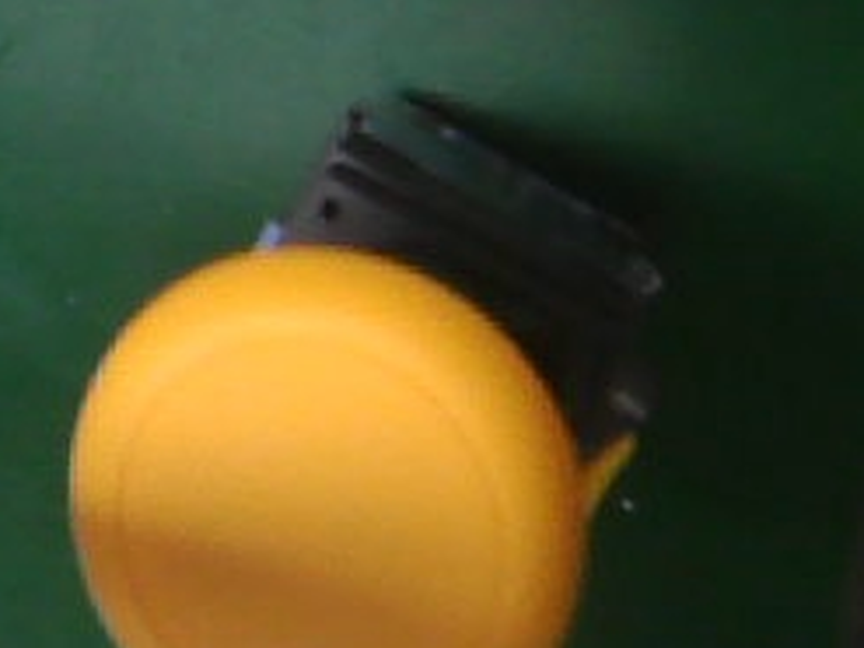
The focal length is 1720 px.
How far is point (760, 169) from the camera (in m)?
0.187
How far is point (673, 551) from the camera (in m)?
0.195
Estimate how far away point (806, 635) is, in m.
0.193
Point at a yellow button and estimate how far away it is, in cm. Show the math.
Location: (327, 474)
Edge pixels: (75, 509), (582, 509)
Apparent size = 582 - 75 = 507 px
Actual size ≈ 3.9 cm
Distance = focal length · actual size / apparent size = 1720 · 3.9 / 507 = 13.2 cm
